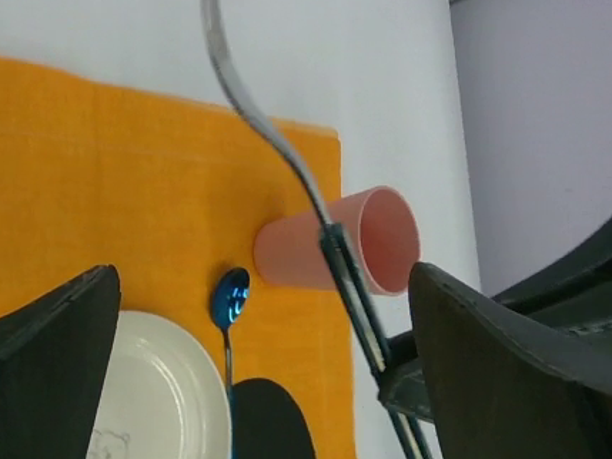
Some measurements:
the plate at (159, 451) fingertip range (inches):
13
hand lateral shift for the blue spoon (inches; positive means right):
-1
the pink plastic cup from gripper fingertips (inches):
14
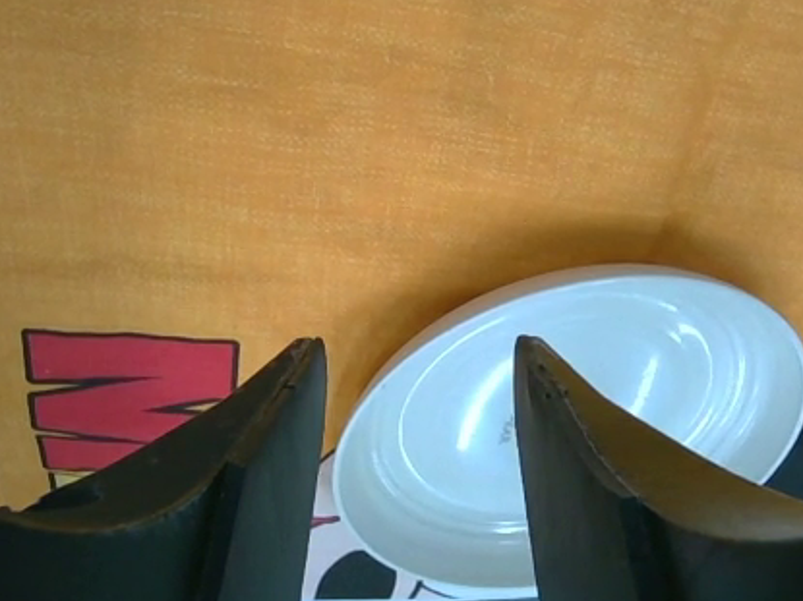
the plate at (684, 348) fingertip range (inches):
8
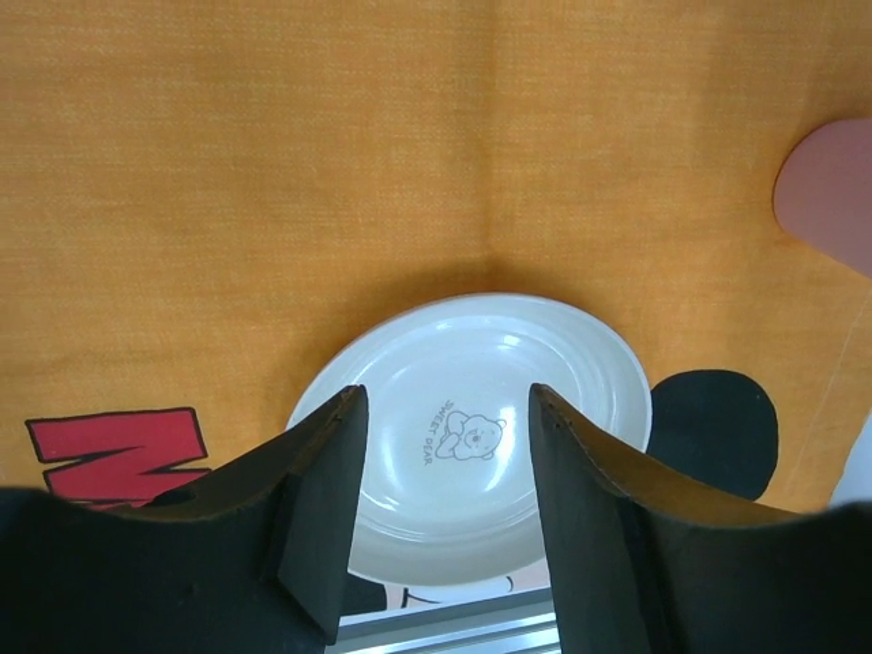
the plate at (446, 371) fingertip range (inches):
5
